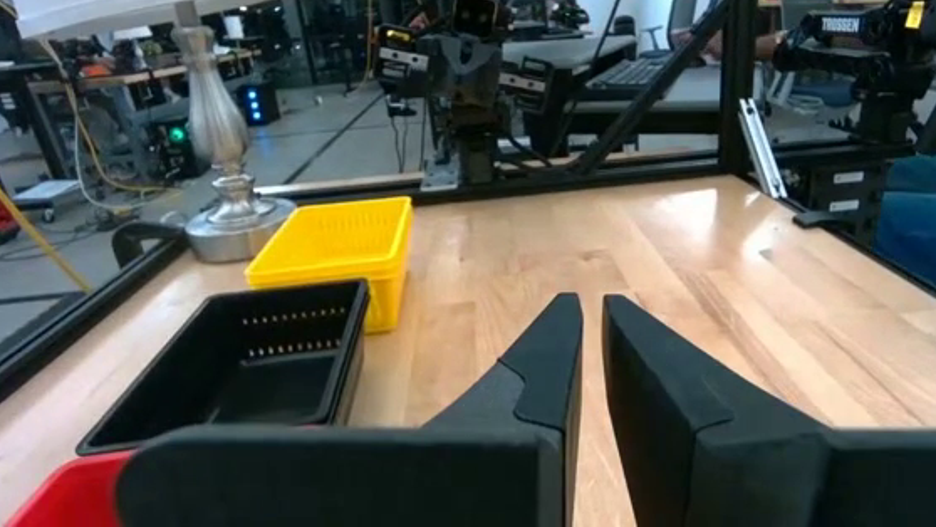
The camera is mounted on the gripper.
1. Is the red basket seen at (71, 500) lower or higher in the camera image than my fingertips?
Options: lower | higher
lower
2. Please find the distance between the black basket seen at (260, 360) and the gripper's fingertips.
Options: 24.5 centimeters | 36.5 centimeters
36.5 centimeters
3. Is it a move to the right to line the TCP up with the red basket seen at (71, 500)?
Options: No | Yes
No
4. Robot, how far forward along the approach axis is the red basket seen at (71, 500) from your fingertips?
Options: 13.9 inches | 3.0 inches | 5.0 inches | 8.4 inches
3.0 inches
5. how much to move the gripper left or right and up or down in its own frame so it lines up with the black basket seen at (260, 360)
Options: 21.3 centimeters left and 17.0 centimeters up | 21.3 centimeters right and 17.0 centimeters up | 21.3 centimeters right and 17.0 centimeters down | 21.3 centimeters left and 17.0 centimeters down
21.3 centimeters left and 17.0 centimeters down
